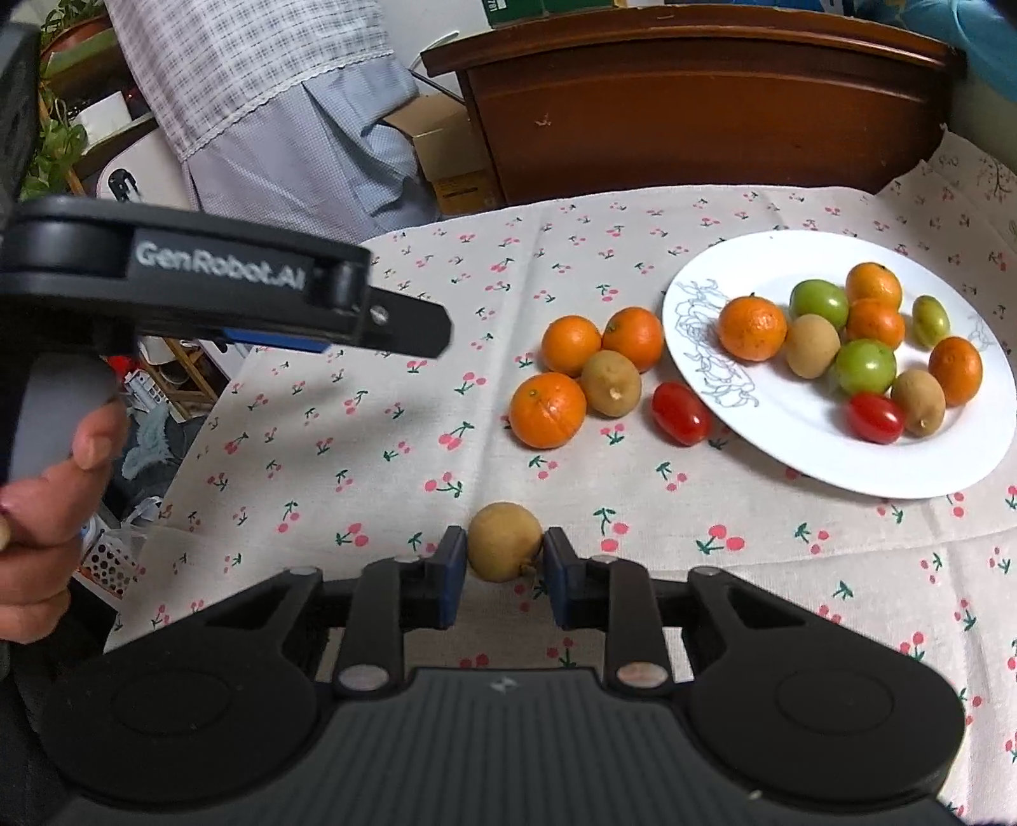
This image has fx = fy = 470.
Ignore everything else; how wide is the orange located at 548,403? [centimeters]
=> 3.1 centimeters
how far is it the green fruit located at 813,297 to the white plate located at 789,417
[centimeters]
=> 6.9 centimeters
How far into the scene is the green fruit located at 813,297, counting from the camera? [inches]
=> 7.3 inches
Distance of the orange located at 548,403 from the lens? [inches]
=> 7.5 inches
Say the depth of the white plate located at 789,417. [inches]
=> 6.7 inches
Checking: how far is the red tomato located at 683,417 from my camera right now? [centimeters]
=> 17.9 centimeters
